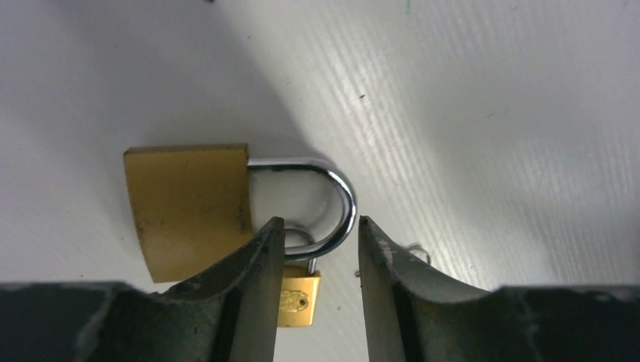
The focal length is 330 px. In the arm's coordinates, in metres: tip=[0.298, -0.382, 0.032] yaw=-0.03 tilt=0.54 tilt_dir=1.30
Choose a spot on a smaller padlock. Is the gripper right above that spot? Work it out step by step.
Smaller padlock: at (300, 278)
Where the gripper would land: (315, 204)
Gap right in the picture ≈ -0.010 m
Gap up in the picture ≈ -0.036 m
Picture right, in the arm's axes = (cos(yaw), sin(yaw)) = (cos(-0.03), sin(-0.03)) = (1.000, -0.030)
Picture up, in the arm's axes = (-sin(yaw), cos(yaw)) = (0.030, 1.000)
Move = gap right × picture right + gap up × picture up = -0.010 × (1.000, -0.030) + (-0.036) × (0.030, 1.000) = (-0.011, -0.036) m
New position = tip + move = (0.298, -0.382) + (-0.011, -0.036) = (0.287, -0.418) m
Distance to move = √((-0.011)² + (-0.036)²) = 0.038 m
Lined up (within 0.02 m)? 0.038 ≥ 0.02, so no
